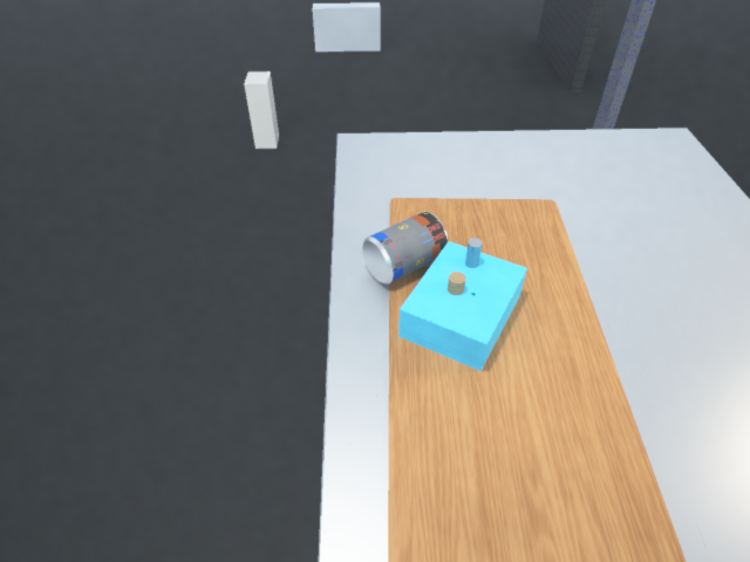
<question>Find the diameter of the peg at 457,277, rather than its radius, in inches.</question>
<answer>Approx. 0.9 in</answer>
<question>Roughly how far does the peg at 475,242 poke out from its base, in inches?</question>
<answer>Approx. 1.5 in</answer>
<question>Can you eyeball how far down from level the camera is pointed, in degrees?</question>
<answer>Approx. 44°</answer>
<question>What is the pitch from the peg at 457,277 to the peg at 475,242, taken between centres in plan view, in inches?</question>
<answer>Approx. 2.3 in</answer>
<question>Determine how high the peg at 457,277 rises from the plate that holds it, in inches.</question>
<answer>Approx. 0.9 in</answer>
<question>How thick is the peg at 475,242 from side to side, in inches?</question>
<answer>Approx. 0.7 in</answer>
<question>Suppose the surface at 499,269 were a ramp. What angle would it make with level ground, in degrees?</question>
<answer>Approx. 0°</answer>
